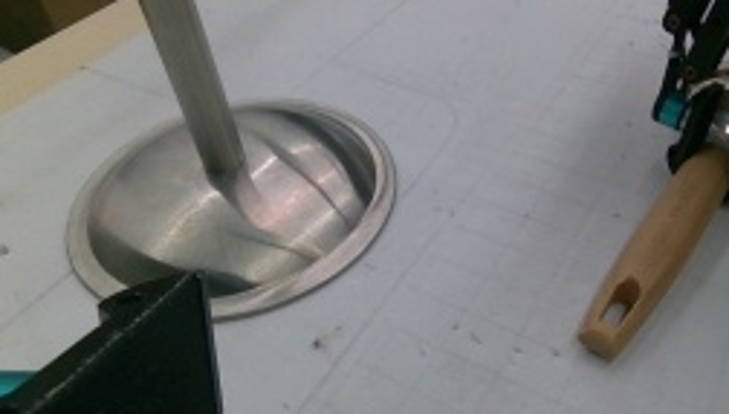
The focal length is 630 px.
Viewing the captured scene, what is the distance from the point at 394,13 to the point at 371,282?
25.0 cm

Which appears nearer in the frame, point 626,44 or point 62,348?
point 62,348

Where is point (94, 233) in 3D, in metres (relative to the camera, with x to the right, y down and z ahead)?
(-0.117, 0.012, 0.294)

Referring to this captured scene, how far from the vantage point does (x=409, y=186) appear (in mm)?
304

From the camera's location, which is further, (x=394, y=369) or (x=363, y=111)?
(x=363, y=111)

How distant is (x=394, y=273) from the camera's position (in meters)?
0.262

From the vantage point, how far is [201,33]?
25.4 centimetres

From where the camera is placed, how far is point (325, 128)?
336mm

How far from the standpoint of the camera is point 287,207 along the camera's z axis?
294 millimetres

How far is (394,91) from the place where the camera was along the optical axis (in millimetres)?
373

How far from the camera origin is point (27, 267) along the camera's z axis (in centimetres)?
28.7

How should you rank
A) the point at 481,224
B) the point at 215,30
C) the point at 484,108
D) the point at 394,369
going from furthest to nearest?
the point at 215,30 → the point at 484,108 → the point at 481,224 → the point at 394,369

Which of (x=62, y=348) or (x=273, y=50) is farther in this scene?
(x=273, y=50)

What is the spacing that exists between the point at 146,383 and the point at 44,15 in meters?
1.789

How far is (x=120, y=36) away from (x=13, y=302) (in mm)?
234

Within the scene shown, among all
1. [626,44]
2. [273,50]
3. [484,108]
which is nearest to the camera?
[484,108]

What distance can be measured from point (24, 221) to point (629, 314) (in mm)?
270

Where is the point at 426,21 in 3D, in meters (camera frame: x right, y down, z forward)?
(0.044, -0.125, 0.434)

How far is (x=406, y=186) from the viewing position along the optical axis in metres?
0.304

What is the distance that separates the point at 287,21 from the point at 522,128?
0.639 ft

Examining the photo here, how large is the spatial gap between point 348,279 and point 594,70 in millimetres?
212

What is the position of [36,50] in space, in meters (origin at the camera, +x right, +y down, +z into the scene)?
(-0.209, -0.099, 0.446)

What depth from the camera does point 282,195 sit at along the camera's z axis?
300mm
